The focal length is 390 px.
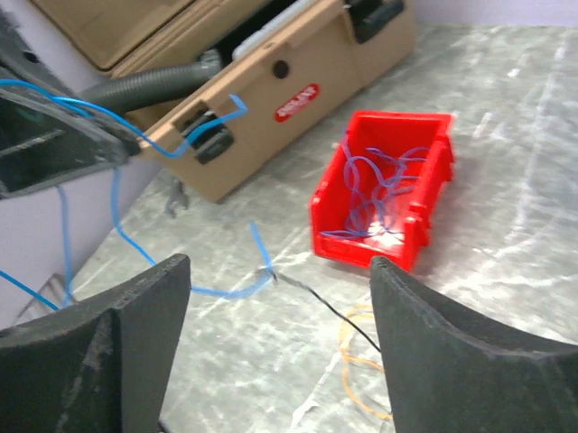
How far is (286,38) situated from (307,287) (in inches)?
11.94

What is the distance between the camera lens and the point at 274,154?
2.024 ft

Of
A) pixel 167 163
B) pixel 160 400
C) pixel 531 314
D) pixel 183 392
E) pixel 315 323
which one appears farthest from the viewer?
pixel 167 163

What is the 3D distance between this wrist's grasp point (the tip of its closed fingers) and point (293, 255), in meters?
0.370

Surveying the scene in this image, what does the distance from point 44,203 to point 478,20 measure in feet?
2.508

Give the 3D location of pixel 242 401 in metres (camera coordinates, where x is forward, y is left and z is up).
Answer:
(0.446, 0.053, -0.212)

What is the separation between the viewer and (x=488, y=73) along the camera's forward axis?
1.726 feet

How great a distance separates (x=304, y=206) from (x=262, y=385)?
239mm

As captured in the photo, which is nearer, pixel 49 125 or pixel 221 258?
pixel 49 125

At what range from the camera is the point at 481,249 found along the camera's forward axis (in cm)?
41.2

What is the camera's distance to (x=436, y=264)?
42.5 cm

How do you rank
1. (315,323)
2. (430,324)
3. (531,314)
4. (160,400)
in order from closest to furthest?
(430,324)
(160,400)
(531,314)
(315,323)

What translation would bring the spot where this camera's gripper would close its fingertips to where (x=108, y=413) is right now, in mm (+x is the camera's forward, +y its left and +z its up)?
(-64, 35, -25)

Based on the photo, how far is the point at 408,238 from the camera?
0.386 m

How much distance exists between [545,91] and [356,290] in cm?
33.8

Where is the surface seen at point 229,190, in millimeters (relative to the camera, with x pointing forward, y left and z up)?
(620, 93, 41)

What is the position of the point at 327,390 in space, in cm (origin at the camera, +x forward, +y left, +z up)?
(41.0, -4.0, -18.2)

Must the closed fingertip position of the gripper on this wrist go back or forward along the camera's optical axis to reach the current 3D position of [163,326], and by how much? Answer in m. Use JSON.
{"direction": "back", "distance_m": 0.030}

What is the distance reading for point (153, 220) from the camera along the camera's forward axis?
69.0 cm

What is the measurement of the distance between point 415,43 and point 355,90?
4.58 inches

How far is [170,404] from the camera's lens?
0.487 m

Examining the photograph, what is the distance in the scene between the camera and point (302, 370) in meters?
0.433

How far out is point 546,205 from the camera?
1.326 feet

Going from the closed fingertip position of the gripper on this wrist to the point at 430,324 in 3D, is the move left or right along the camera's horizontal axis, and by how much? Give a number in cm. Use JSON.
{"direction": "right", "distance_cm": 3.4}

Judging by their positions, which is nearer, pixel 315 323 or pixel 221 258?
pixel 315 323

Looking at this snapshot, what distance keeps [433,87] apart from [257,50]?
259mm

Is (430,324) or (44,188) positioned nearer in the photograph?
(430,324)
